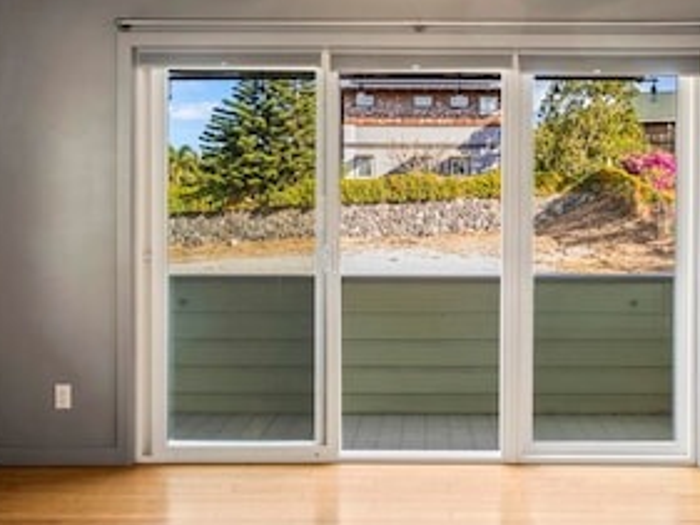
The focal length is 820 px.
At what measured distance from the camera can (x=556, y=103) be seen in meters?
3.89

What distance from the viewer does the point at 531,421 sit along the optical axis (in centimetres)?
396

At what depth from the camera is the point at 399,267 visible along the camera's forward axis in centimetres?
402

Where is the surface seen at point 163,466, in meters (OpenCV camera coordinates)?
(-0.86, 0.95, 4.01)

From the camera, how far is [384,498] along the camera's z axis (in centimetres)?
350

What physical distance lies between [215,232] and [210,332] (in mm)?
484

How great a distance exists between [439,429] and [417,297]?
0.66 metres

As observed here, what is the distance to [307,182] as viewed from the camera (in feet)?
13.1

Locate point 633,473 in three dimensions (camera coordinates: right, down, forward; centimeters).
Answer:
(132, 98, 376)

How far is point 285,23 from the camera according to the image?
150 inches

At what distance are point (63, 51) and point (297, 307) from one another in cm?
162

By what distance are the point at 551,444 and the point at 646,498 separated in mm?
615

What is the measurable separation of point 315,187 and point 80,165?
1.09 meters

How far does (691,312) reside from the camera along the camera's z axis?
12.6ft

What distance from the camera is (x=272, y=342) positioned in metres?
4.06

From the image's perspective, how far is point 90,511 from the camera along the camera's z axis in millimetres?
3445

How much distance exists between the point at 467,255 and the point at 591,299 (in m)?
0.65

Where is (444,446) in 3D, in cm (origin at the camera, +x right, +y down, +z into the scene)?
(47, 89, 402)
